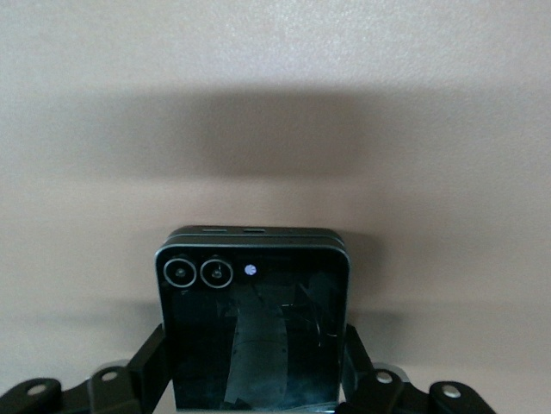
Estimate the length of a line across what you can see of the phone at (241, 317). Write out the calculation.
True size ≈ 7.0 cm
Opposite edges: (163, 317), (345, 319)
Size in the image = √((345 - 163)² + (319 - 317)²) = 182 px
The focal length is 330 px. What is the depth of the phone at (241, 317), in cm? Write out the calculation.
Distance from the camera = focal length · true size / size in the image = 330 · 7.0 / 182 = 12.7 cm
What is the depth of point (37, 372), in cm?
16.9
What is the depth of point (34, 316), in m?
0.155
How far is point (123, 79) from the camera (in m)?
0.113
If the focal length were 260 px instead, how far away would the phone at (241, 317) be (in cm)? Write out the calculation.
Distance from the camera = focal length · true size / size in the image = 260 · 7.0 / 182 = 10.0 cm
